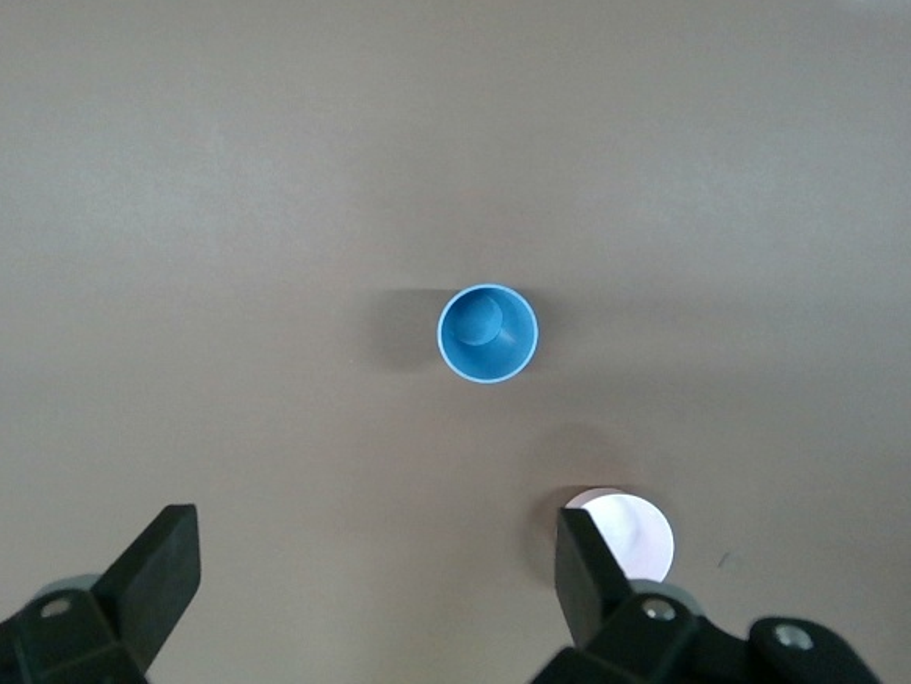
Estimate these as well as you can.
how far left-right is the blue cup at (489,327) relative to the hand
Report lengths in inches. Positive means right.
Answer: +3.3
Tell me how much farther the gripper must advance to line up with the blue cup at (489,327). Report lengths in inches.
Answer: 17.3
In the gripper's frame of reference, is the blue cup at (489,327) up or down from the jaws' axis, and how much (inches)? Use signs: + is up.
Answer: +0.4
